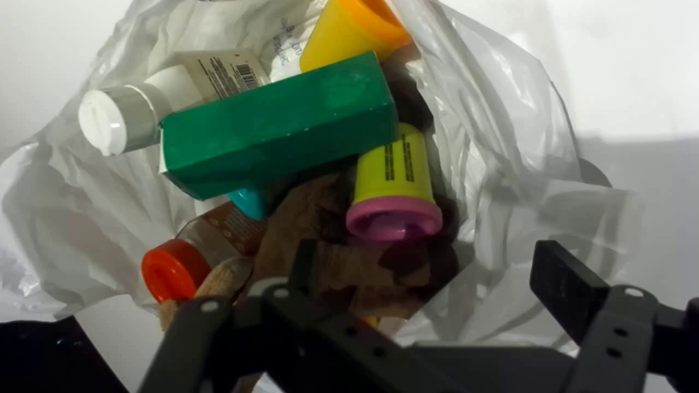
3D dist the red-capped bottle at pixel (175, 267) to the green block at pixel (278, 125) (cm) ... 10.1
the green block width (cm) ... 4.6
the green block max extent (cm) ... 11.3
3D distance between the white-capped bottle at pixel (179, 87) and the pink lid at pixel (394, 219) (cm) ... 13.3
